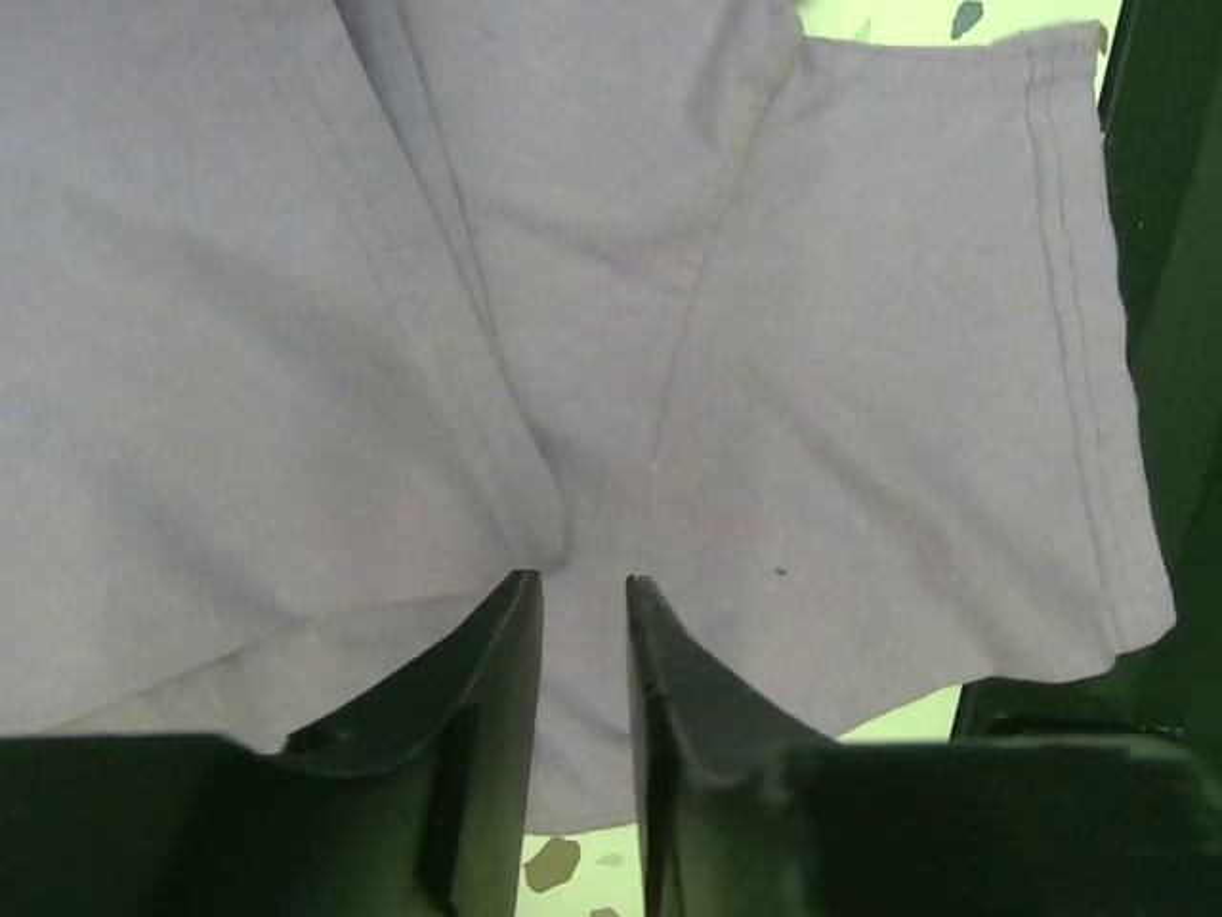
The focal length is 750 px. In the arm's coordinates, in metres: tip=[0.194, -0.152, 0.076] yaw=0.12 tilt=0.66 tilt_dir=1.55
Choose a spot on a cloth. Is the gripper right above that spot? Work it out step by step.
Cloth: at (749, 297)
Where the gripper would land: (566, 504)
Error right in the image: about 0.052 m
Error up in the image: about 0.058 m
Image right, in the arm's axes = (cos(yaw), sin(yaw)) = (cos(0.12), sin(0.12)) = (0.993, 0.120)
Image up, in the arm's axes = (-sin(yaw), cos(yaw)) = (-0.120, 0.993)
Move = error right * image right + error up * image up = 0.052 * (0.993, 0.120) + 0.058 * (-0.120, 0.993) = (0.045, 0.064) m
Target = tip + move = (0.194, -0.152) + (0.045, 0.064) = (0.239, -0.088) m
Length of the move = sqrt(0.045^2 + 0.064^2) = 0.078 m
Lined up (within 0.02 m)? 0.078 >= 0.02, so no
